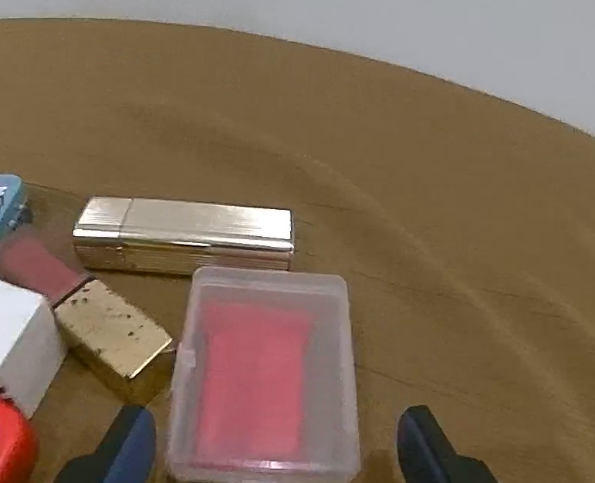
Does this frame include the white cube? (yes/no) yes
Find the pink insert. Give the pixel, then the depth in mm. (263,380), 128 millimetres
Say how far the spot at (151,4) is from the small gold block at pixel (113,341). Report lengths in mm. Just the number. 327
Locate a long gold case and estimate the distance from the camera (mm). (186,232), 167 millimetres
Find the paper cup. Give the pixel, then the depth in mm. not in the image
